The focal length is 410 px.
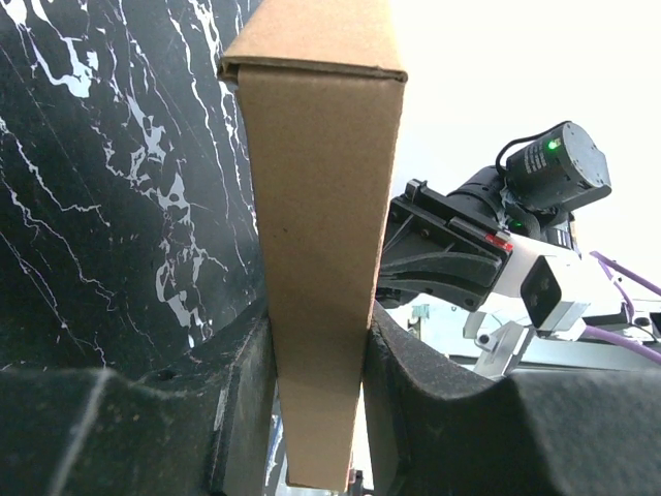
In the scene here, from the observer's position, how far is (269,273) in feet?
0.325

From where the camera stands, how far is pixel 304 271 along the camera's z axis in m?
0.097

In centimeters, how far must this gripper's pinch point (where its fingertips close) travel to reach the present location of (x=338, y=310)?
4.3

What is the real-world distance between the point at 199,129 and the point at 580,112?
2.225ft

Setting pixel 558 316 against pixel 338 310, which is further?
pixel 558 316

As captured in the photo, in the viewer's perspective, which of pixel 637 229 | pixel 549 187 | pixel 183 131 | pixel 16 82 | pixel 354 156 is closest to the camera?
pixel 354 156

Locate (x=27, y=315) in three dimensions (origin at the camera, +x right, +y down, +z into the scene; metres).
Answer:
(-0.106, 0.023, 0.143)

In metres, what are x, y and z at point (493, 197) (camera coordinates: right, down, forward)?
(0.147, -0.046, 0.349)

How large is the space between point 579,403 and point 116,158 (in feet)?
0.656

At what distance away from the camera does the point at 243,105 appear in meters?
0.070

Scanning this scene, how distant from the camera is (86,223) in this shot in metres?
0.169

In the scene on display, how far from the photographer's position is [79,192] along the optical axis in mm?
165

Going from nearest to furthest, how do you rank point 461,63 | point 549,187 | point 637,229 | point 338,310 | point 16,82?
point 338,310 < point 16,82 < point 549,187 < point 461,63 < point 637,229

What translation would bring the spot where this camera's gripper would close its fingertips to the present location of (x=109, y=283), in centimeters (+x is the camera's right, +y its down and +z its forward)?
(-9.6, -0.4, 3.5)

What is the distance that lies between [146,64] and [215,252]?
127 mm

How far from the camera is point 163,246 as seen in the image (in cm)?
22.5

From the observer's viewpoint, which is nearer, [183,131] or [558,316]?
[183,131]

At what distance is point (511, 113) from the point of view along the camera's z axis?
27.28 inches

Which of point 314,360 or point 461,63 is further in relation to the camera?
point 461,63

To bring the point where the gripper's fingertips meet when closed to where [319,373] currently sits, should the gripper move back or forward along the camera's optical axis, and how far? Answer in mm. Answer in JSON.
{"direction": "back", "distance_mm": 20}

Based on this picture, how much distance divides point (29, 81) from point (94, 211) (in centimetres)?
5.4

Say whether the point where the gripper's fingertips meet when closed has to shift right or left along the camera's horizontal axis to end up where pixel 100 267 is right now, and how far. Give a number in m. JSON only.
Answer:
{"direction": "left", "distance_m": 0.097}

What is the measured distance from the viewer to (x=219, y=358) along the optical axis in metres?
0.085

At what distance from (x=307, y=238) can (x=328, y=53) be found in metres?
0.038

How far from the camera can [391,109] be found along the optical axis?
6.8 cm

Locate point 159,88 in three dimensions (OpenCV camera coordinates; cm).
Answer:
(-8.8, -8.7, 21.6)

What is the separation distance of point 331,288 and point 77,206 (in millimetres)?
124
